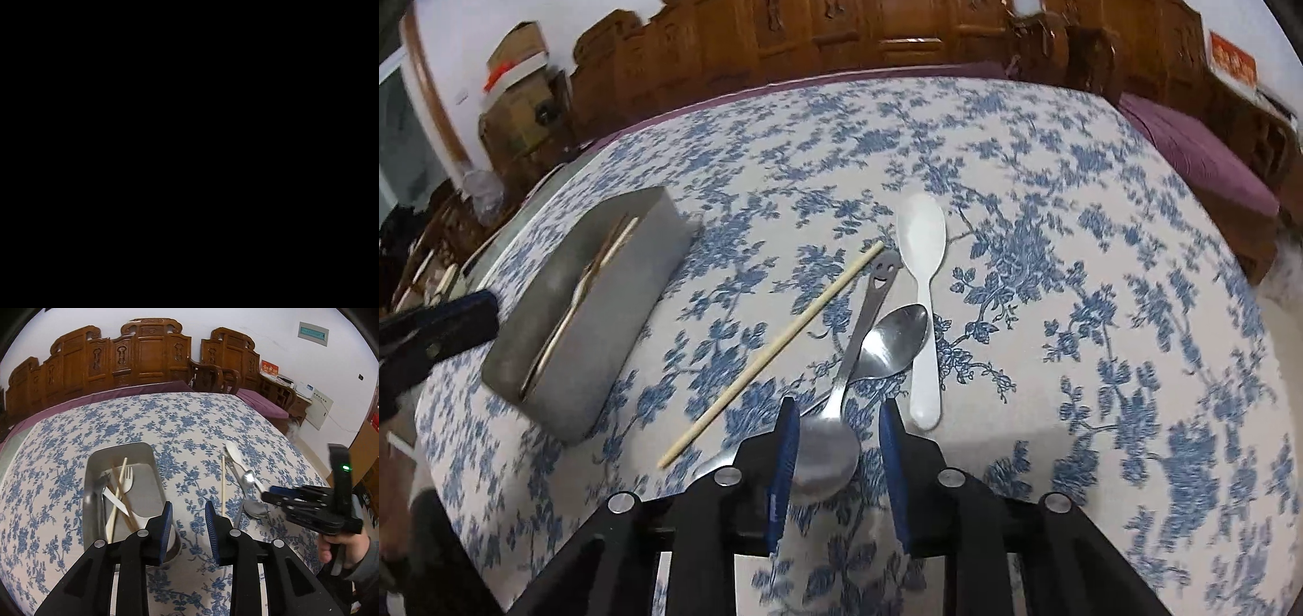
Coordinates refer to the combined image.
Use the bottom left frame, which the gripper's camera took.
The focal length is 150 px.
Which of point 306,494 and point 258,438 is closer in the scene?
point 306,494

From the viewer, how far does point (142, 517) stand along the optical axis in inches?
8.47

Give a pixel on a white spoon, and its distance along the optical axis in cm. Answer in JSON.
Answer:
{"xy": [235, 455], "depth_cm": 33.3}

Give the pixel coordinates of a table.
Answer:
(59, 459)

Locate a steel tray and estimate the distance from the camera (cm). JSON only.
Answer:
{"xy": [156, 478], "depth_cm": 26.9}

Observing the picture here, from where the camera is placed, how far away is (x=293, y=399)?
3.039 ft

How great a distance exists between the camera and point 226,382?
2.767ft

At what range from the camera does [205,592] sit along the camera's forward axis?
147 millimetres

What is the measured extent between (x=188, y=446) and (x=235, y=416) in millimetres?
276

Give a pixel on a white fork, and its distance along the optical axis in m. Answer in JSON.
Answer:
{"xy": [128, 482], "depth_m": 0.245}

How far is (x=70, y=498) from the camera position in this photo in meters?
0.211

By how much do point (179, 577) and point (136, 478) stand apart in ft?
0.618

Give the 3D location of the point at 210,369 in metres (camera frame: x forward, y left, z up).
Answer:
(0.726, -0.131, 0.608)

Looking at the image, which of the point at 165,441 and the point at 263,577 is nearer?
the point at 263,577

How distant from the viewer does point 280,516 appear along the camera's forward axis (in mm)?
242

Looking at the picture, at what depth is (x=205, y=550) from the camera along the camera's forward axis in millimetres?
193

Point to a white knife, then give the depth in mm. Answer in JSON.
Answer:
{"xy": [116, 500], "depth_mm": 202}

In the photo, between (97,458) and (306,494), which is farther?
(97,458)

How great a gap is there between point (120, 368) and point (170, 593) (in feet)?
4.446

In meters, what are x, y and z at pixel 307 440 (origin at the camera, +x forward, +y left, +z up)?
(1.333, -1.455, 0.362)

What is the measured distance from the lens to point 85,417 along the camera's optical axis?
0.413 meters

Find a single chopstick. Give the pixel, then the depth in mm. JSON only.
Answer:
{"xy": [223, 483], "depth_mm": 280}

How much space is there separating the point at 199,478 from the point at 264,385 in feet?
4.986
